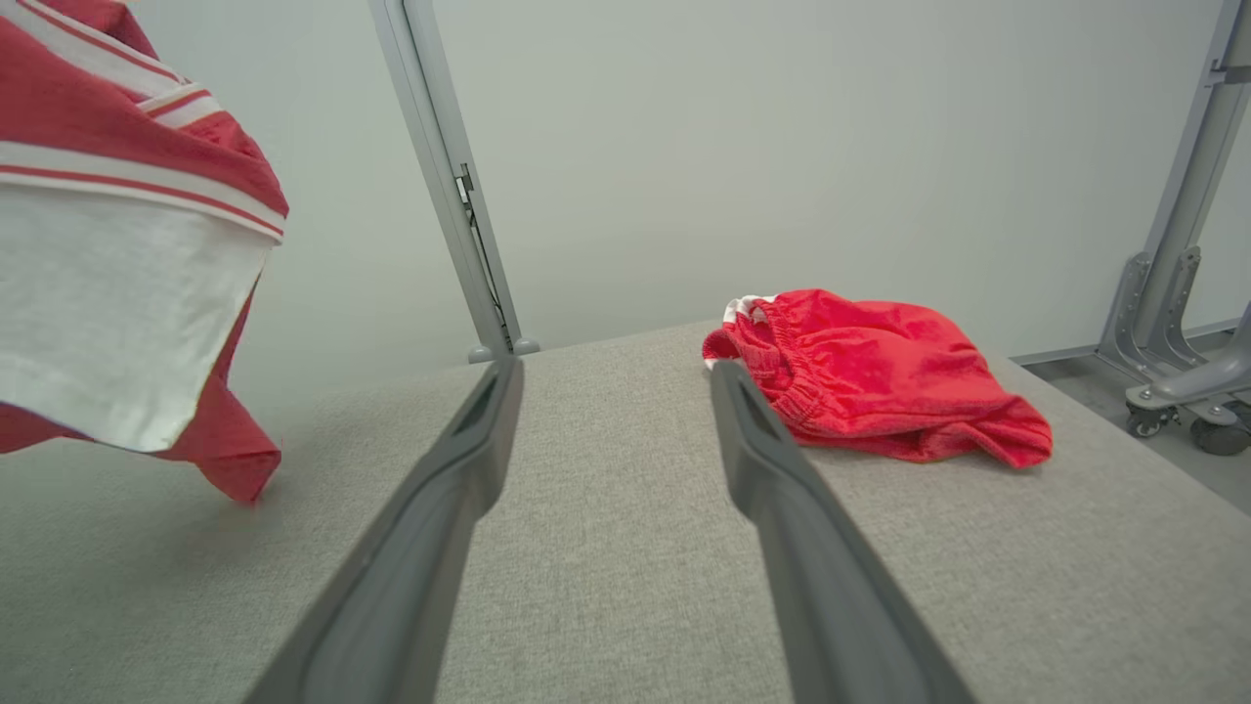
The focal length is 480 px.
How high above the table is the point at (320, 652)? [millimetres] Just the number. 140
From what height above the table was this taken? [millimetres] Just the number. 190
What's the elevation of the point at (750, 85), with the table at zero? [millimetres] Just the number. 175
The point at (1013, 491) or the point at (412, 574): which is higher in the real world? point at (412, 574)
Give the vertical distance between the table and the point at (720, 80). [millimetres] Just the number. 185
